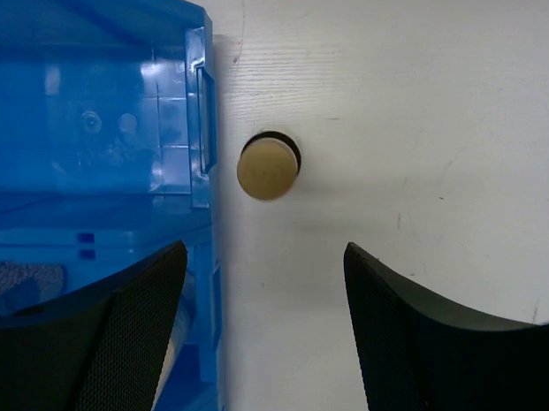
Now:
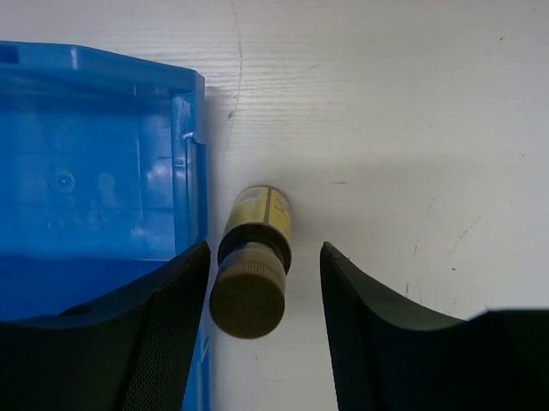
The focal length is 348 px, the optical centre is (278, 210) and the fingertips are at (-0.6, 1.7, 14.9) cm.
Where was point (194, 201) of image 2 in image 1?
[205, 133]
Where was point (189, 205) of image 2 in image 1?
[201, 138]
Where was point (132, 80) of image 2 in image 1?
[149, 11]
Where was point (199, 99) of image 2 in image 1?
[207, 36]
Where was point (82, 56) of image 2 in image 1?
out of view
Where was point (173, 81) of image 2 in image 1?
[185, 14]
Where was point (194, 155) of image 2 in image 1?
[205, 89]
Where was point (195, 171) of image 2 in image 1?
[206, 106]
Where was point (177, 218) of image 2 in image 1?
[191, 153]
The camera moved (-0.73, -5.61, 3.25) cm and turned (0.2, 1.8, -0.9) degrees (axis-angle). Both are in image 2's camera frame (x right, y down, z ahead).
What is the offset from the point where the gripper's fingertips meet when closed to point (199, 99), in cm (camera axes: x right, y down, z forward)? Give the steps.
Match in image 1: (207, 36)
Lens distortion: small
Without the rotation = (207, 36) rotated by (-0.2, -1.8, 0.9) degrees = (198, 35)
Shift in y = 35 - 99 = -64 px
Pixels from centre = 35 - 210 = -175 px
Depth = (focal length × move down - pixels from centre × move ahead) / shift = (348 × (-5.61) - (-175) × 3.25) / (-64) = (-1952.28 - (-568.75)) / (-64) = -1383.53 / (-64) = 21.6 cm
Right of the camera = (x - centre x) × depth / focal length = (199 - 278) × 21.6 / 348 = -4.9 cm
Down from the camera = (y - centre y) × depth / focal length = (99 - 210) × 21.6 / 348 = -6.9 cm
Offset = (right, down, depth) - fingertips = (-4.9, -6.9, 21.6) - (-0.6, 1.7, 14.9) = (-4.3, -8.6, 6.7) cm
Between the fingers? no
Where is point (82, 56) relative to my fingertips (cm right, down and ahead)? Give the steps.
Match in image 1: out of view, so can't triangulate
Depth ≈ 14.5 cm
Right of the camera ≈ -8.3 cm
Down from the camera ≈ -6.5 cm
Offset = (right, down, depth) - fingertips = (-8.3, -6.5, 14.5) - (-0.6, 1.7, 14.9) = (-7.7, -8.2, -0.4) cm
Between the fingers? no
